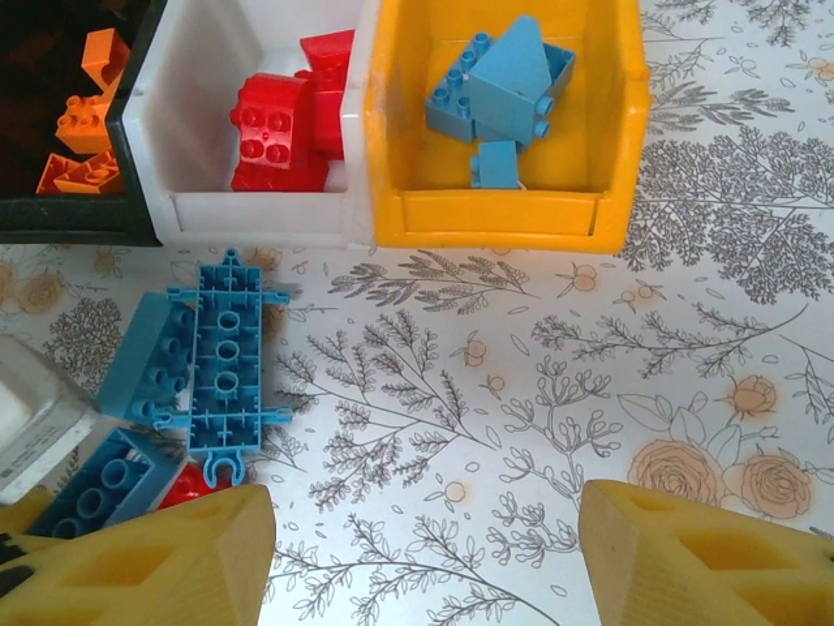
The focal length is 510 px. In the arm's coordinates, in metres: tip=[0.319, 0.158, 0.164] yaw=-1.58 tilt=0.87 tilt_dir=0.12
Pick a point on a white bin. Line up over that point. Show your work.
White bin: at (210, 44)
Going straight down, the gripper lands at: (475, 527)
Gap right in the image ≈ -0.136 m
Gap up in the image ≈ 0.263 m
Image right, in the arm's axes = (cos(yaw), sin(yaw)) = (cos(-1.58), sin(-1.58)) = (-0.009, -1.000)
Image up, in the arm's axes = (-sin(yaw), cos(yaw)) = (1.000, -0.009)
Move = gap right × image right + gap up × image up = -0.136 × (-0.009, -1.000) + 0.263 × (1.000, -0.009) = (0.264, 0.134) m
Goal = tip + move = (0.319, 0.158) + (0.264, 0.134) = (0.583, 0.292) m
Distance to move = √(0.264² + 0.134²) = 0.296 m
Already lined up (within 0.02 m)? 0.296 ≥ 0.02, so no
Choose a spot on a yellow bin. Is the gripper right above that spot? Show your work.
Yellow bin: at (577, 172)
Going straight down, the gripper lands at: (475, 527)
Gap right in the image ≈ 0.068 m
Gap up in the image ≈ 0.183 m
Image right, in the arm's axes = (cos(yaw), sin(yaw)) = (cos(-1.58), sin(-1.58)) = (-0.009, -1.000)
Image up, in the arm's axes = (-sin(yaw), cos(yaw)) = (1.000, -0.009)
Move = gap right × image right + gap up × image up = 0.068 × (-0.009, -1.000) + 0.183 × (1.000, -0.009) = (0.182, -0.070) m
Goal = tip + move = (0.319, 0.158) + (0.182, -0.070) = (0.501, 0.088) m
Distance to move = √(0.182² + (-0.070)²) = 0.195 m
Lined up (within 0.02 m)? 0.195 ≥ 0.02, so no
